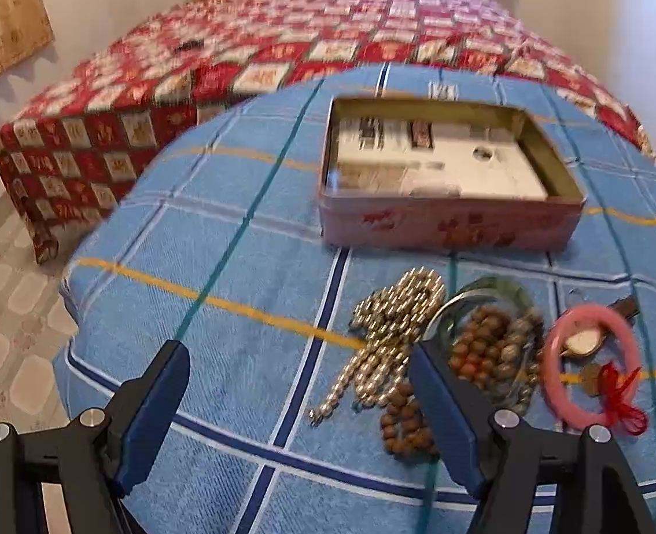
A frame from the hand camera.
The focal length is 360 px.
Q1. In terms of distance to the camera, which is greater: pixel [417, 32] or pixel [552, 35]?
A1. The farther one is pixel [552, 35].

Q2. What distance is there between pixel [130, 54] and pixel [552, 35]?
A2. I'd say 247.7 cm.

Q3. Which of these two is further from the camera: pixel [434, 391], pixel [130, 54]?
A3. Pixel [130, 54], I'd say.

